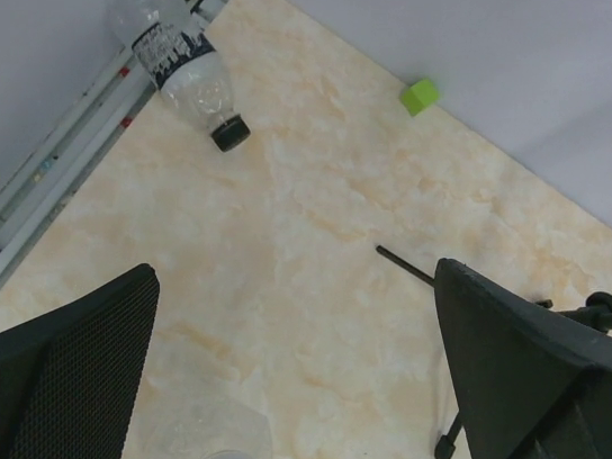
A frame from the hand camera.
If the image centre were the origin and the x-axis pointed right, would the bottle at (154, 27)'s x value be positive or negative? negative
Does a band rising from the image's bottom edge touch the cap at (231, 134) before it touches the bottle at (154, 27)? yes
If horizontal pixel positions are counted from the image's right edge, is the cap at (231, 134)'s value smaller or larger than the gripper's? larger
